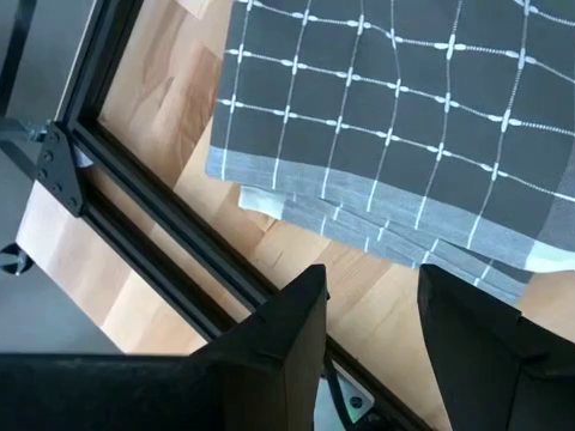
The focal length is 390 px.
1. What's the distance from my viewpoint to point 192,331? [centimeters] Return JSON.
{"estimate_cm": 36.6}
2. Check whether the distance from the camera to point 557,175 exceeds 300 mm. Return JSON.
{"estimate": false}
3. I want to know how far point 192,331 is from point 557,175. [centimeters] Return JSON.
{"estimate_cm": 31.6}
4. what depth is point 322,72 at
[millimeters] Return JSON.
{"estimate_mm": 247}
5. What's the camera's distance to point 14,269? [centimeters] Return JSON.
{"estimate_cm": 173.1}
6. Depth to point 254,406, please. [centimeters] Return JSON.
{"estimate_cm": 4.6}
